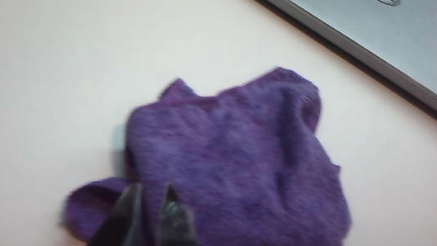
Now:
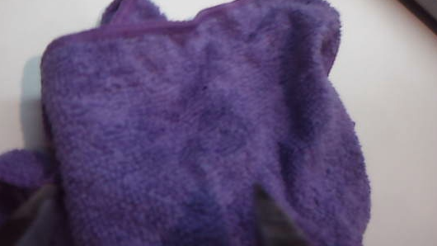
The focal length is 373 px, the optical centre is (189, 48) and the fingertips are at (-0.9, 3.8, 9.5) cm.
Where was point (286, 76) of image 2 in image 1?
[280, 130]
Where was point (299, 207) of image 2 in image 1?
[289, 209]
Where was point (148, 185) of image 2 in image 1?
[189, 183]
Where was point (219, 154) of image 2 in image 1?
[233, 173]
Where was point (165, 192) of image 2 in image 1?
[199, 188]
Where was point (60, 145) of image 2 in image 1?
[139, 164]
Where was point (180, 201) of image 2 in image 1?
[209, 194]
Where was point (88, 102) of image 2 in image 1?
[154, 141]
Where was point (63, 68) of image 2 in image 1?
[139, 123]
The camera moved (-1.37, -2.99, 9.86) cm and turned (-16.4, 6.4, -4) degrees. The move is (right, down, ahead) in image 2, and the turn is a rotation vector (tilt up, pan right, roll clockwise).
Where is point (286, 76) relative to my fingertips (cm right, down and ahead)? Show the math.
Same point in image 1: (280, 130)
Lens distortion: small
Without the rotation = (280, 130) rotated by (16.4, -6.4, 4) degrees = (233, 26)
Shift in x = 233 − 286 = -53 px
Pixels from centre = 233 − 189 = 44 px
Depth = (focal length × move right − pixels from centre × move ahead) ÷ shift = (373 × (-1.37) − 44 × 9.86) ÷ (-53) = (-511.01 − 433.84) ÷ (-53) = -944.85 ÷ (-53) = 17.8 cm
Right of the camera = (x − centre x) × depth ÷ focal length = (286 − 189) × 17.8 ÷ 373 = 4.6 cm
Down from the camera = (y − centre y) × depth ÷ focal length = (76 − 48) × 17.8 ÷ 373 = 1.3 cm
Offset = (right, down, depth) − fingertips = (4.6, 1.3, 17.8) − (-0.9, 3.8, 9.5) = (5.5, -2.5, 8.3) cm
Is that point where the fingertips would close? no
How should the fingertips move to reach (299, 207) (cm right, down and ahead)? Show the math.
Same point in image 1: (289, 209)
Lens distortion: small
Without the rotation = (289, 209) rotated by (16.4, -6.4, 4) degrees = (233, 96)
Shift in y = 96 − 207 = -111 px
Pixels from centre = 96 − 48 = 48 px
Depth = (focal length × move down − pixels from centre × move ahead) ÷ shift = (373 × (-2.99) − 48 × 9.86) ÷ (-111) = (-1115.27 − 473.28) ÷ (-111) = -1588.55 ÷ (-111) = 14.3 cm
Right of the camera = (x − centre x) × depth ÷ focal length = (299 − 189) × 14.3 ÷ 373 = 4.2 cm
Down from the camera = (y − centre y) × depth ÷ focal length = (207 − 48) × 14.3 ÷ 373 = 6.1 cm
Offset = (right, down, depth) − fingertips = (4.2, 6.1, 14.3) − (-0.9, 3.8, 9.5) = (5.1, 2.3, 4.8) cm
Is that point where the fingertips would close? no
